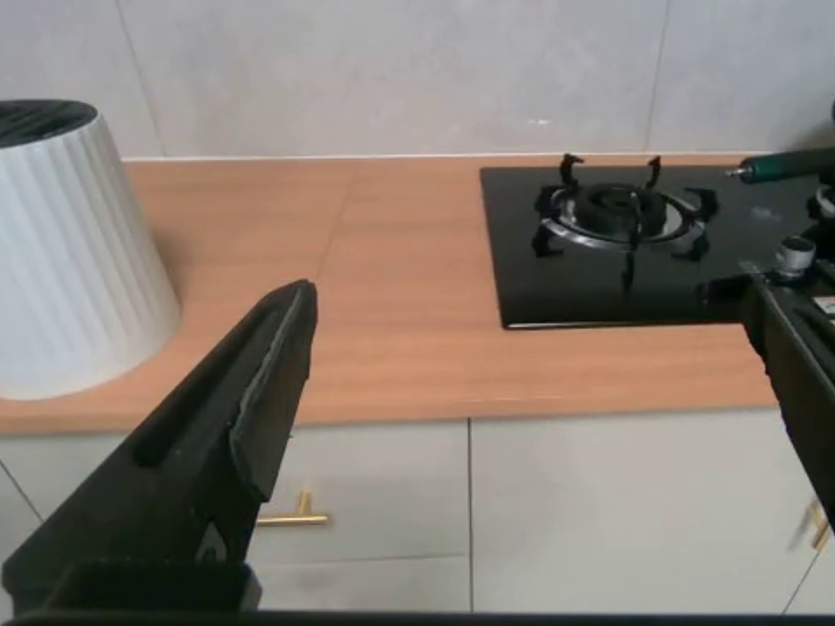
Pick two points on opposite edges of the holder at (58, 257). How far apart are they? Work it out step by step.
Real size ~ 23.2 cm
Opposite edges: (58, 99), (58, 395)
Apparent size = 395 - 99 = 296 px
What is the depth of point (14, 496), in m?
0.48
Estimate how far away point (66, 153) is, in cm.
39.3
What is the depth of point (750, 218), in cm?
72.3
